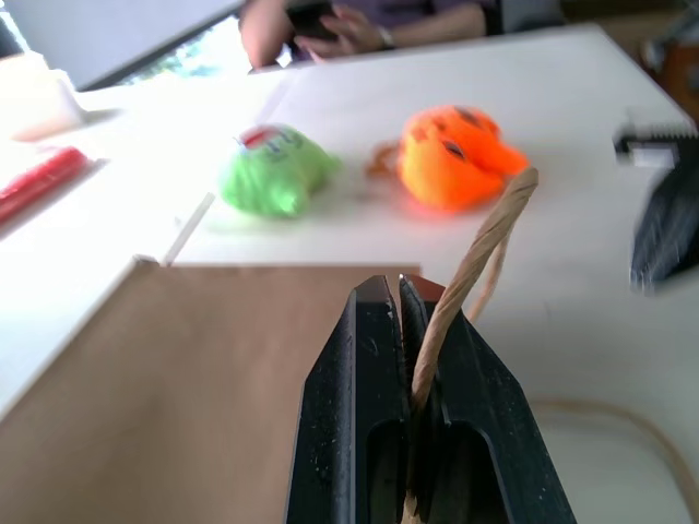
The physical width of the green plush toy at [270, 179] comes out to 6.3 cm.
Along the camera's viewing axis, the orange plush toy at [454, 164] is 28.2 cm out.
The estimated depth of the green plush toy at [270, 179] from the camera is 30.6 cm.
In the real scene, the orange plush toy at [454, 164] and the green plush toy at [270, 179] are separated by 12.8 cm, point to point.
